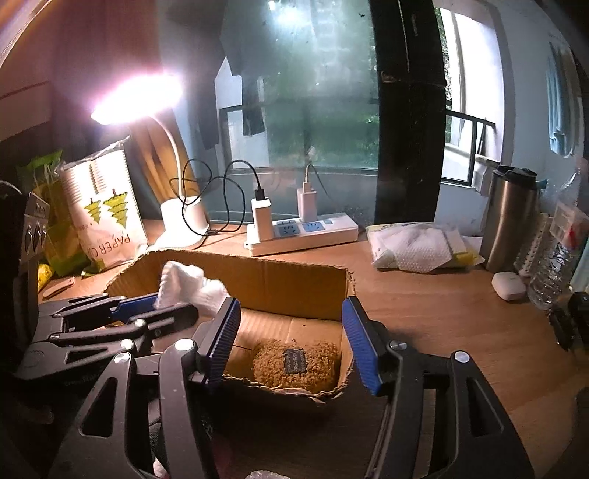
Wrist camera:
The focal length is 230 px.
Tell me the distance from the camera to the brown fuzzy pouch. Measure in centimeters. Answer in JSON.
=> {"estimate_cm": 16}
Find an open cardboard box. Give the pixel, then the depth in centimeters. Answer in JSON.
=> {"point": [279, 279], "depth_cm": 23}
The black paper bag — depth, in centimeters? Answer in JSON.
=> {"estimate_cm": null}
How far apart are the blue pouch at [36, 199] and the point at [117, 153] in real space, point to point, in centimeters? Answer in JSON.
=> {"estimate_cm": null}
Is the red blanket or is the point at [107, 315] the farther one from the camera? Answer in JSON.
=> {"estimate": null}
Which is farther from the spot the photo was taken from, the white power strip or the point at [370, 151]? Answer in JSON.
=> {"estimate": "point at [370, 151]"}
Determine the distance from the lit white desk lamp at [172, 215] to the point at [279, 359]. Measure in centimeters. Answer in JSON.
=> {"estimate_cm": 36}
